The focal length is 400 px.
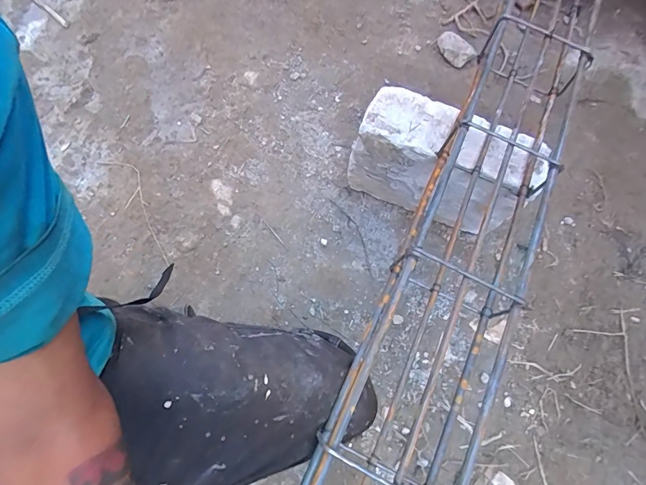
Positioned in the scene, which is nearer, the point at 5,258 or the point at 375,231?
the point at 5,258

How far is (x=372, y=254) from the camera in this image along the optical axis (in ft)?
2.489

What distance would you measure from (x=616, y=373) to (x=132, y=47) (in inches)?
47.05

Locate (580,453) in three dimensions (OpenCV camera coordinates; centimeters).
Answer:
(42.8, 35.2, 66.4)

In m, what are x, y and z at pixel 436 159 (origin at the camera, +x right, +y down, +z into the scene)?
(0.174, -0.126, 0.610)

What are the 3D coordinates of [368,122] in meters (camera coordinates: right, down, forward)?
(0.071, -0.186, 0.621)

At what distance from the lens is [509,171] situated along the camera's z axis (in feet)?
2.014

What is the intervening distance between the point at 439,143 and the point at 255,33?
59.4cm

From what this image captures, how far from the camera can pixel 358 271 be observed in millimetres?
741

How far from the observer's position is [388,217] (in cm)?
79.3

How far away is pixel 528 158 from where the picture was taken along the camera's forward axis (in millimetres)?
602

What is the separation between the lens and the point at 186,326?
1.434 feet

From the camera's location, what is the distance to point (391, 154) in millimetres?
645

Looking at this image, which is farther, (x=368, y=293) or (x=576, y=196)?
(x=576, y=196)

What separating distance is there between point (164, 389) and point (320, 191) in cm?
50.2

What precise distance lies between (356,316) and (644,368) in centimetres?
52.7

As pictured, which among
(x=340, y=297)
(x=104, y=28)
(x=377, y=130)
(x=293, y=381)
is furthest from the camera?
(x=104, y=28)

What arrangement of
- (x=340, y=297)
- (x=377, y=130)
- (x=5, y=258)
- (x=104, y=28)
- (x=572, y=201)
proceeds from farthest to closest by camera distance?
(x=104, y=28) → (x=572, y=201) → (x=340, y=297) → (x=377, y=130) → (x=5, y=258)

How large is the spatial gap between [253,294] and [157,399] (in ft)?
1.084

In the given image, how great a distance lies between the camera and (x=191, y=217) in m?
0.747

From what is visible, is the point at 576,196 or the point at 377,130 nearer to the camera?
the point at 377,130

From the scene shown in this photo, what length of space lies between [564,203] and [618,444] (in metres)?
0.454

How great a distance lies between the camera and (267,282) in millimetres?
718
